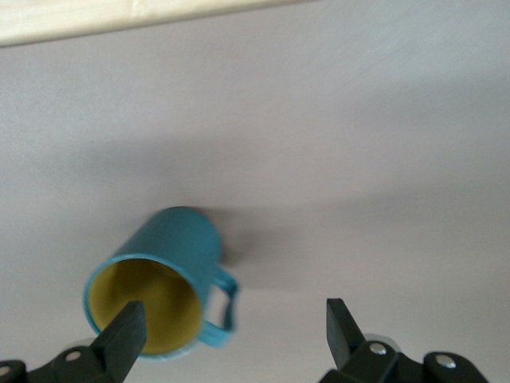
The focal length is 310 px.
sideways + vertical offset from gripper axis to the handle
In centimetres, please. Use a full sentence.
The alignment correction needed for the handle in the tool frame is 2.1 centimetres to the left and 6.2 centimetres down.

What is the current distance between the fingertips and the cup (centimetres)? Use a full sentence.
From the end effector fingertips to the cup it is 14.1 centimetres.

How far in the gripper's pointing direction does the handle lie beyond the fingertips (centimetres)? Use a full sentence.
The along-axis distance from the fingertips to the handle works out to 7.1 centimetres.

